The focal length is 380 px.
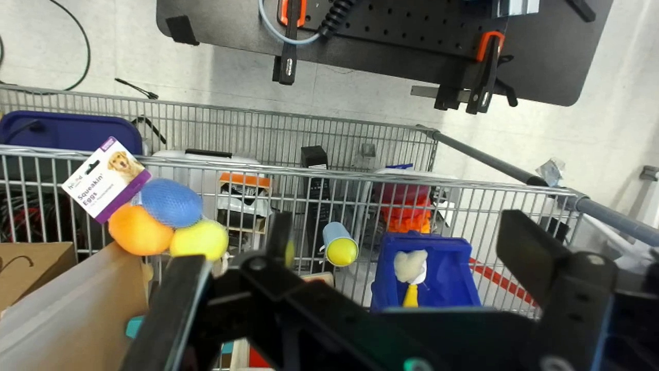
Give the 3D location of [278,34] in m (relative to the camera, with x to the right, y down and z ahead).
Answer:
(-0.056, -0.168, 0.422)

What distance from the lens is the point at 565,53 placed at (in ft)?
1.84

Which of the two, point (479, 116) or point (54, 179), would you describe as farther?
point (479, 116)

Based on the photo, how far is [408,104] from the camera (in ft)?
4.34

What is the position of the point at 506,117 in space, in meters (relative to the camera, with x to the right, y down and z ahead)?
(0.671, -0.256, 1.422)

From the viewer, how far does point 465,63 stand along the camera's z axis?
54.2cm

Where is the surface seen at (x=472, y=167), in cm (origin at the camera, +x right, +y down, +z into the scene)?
(55.0, -6.7, 143.9)

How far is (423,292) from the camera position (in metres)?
0.67

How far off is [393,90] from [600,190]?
1085 millimetres

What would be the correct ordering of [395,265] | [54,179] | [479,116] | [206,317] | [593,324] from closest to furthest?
1. [593,324]
2. [206,317]
3. [54,179]
4. [395,265]
5. [479,116]

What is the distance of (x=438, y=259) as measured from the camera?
630mm

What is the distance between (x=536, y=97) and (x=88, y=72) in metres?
1.17

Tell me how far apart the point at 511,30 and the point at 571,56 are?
11.4cm

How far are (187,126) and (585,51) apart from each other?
1.04 meters

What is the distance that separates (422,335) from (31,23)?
4.479 feet

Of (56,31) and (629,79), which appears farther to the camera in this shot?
(629,79)

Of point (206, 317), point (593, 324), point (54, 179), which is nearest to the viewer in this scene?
point (593, 324)

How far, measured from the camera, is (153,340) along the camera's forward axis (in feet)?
0.28

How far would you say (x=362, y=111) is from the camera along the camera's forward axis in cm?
130.1

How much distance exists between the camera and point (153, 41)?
1111 mm

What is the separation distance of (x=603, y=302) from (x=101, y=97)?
4.134 ft

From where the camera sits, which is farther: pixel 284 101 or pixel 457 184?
pixel 284 101

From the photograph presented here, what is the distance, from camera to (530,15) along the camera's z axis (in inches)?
20.87
